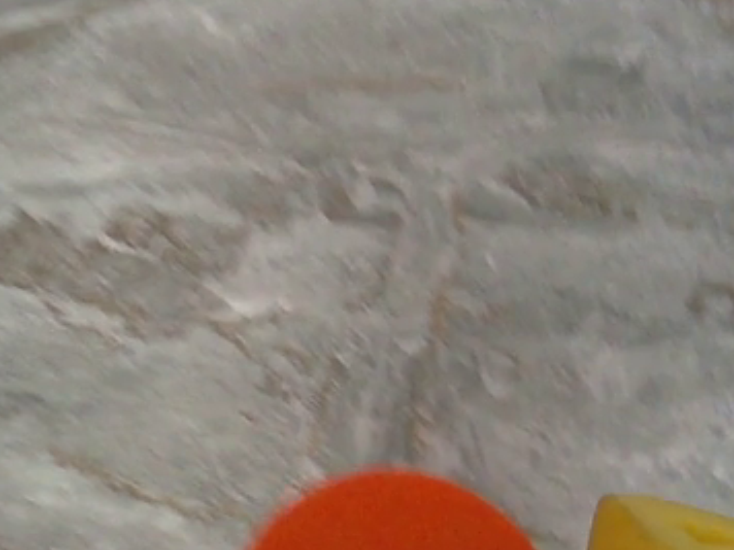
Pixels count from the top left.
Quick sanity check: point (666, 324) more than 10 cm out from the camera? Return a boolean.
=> True
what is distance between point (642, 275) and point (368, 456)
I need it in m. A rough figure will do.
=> Estimated: 0.09 m.
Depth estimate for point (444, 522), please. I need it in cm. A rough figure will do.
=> Its depth is about 12 cm.
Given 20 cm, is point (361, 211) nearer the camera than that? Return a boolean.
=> False
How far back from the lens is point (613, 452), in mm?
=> It's 225 mm away.
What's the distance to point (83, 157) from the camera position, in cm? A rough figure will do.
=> It's roughly 28 cm from the lens.
